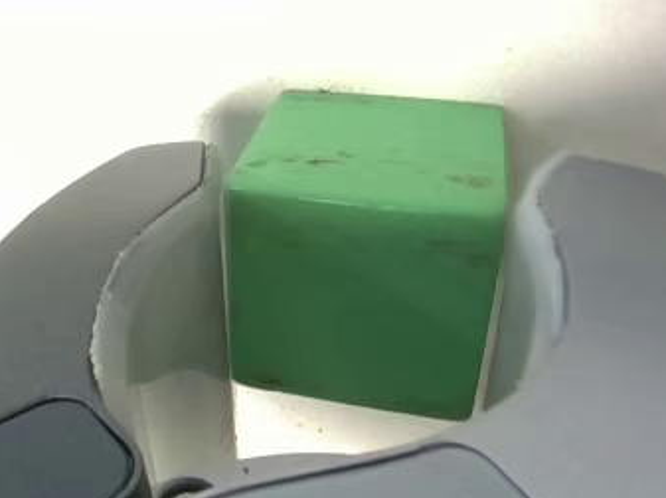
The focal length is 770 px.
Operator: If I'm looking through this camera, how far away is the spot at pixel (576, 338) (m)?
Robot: Approximately 0.075 m
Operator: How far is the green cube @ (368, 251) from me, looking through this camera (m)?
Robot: Approximately 0.112 m
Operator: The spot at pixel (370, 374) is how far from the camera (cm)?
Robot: Approximately 12.2 cm
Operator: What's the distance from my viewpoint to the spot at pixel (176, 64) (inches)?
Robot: Approximately 5.7 in
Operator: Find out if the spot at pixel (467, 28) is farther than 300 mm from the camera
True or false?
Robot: False
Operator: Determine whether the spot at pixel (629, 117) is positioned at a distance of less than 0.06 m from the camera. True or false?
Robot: False
